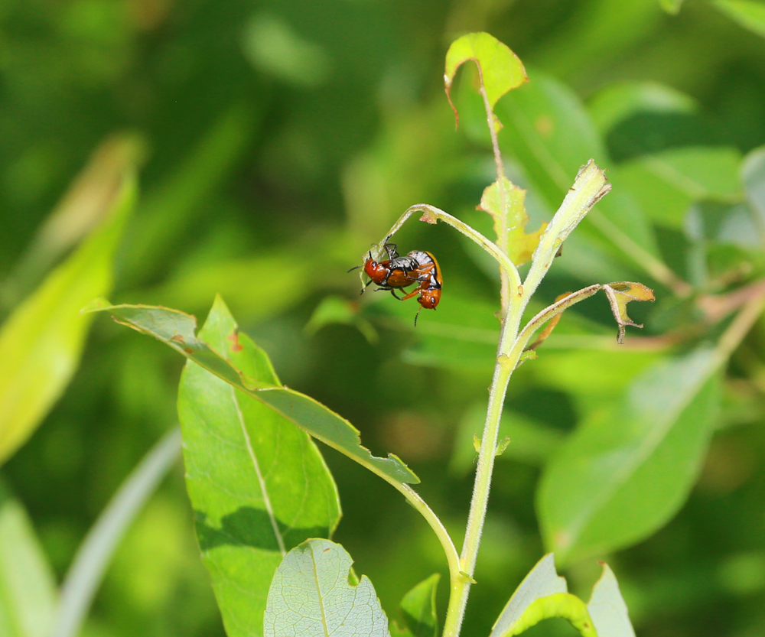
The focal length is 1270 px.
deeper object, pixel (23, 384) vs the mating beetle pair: Pixel (23, 384)
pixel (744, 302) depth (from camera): 29.7 cm
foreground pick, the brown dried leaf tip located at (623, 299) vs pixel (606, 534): The brown dried leaf tip located at (623, 299)
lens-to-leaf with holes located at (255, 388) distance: 18.3 cm
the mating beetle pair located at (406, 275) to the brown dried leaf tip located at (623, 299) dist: 5.1 cm
